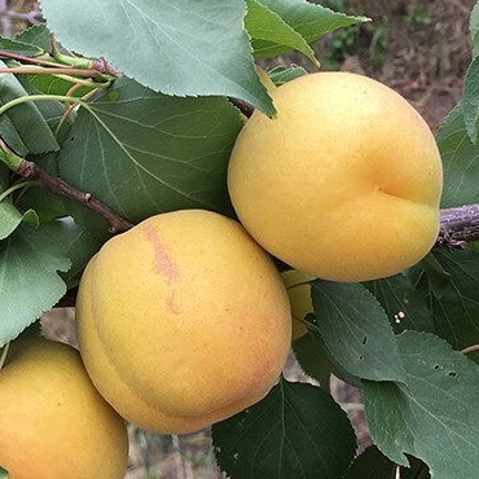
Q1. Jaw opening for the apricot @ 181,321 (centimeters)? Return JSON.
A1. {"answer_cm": 5.0}

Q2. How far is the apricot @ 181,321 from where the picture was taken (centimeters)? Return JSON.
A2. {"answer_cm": 31.1}

